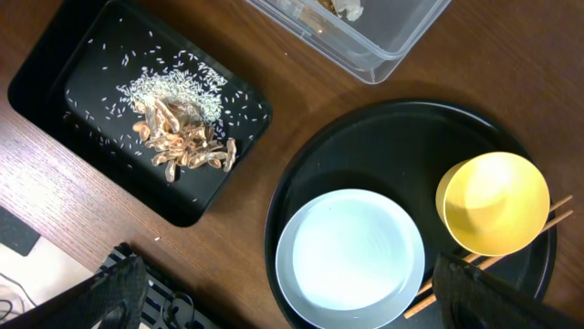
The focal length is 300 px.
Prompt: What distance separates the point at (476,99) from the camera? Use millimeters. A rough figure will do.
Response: 378

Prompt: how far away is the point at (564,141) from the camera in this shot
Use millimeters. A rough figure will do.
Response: 380

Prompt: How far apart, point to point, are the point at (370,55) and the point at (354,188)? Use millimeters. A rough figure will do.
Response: 167

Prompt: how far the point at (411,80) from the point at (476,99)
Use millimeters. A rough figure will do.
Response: 87

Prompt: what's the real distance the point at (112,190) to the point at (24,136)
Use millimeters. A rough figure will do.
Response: 135

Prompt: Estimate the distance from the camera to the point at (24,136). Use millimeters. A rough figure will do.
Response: 385

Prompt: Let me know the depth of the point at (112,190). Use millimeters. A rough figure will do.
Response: 390

